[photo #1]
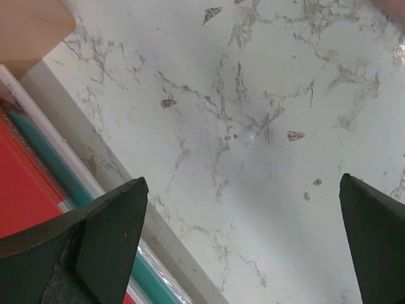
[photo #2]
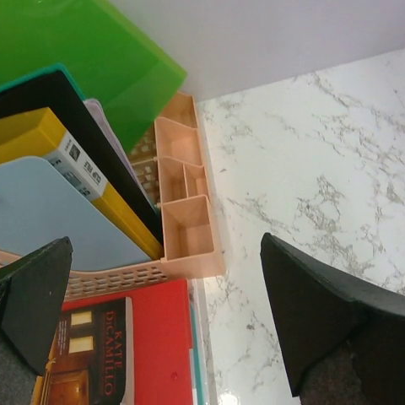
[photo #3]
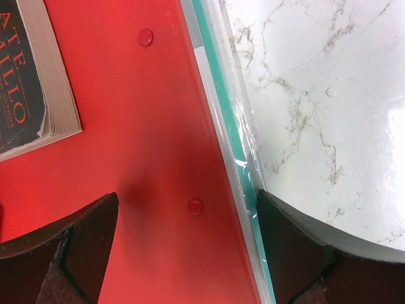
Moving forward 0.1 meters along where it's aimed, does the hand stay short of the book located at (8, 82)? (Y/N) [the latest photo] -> N.
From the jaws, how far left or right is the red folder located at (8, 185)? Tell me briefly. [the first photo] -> Close to 0.140 meters to the left.
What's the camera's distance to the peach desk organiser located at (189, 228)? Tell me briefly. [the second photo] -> 0.514 meters, roughly.
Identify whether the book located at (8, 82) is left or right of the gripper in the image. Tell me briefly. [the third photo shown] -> Easy: left.
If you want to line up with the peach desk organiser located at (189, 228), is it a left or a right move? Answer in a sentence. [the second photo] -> The answer is right.
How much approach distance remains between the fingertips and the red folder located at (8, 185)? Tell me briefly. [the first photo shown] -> Something like 0.027 meters.
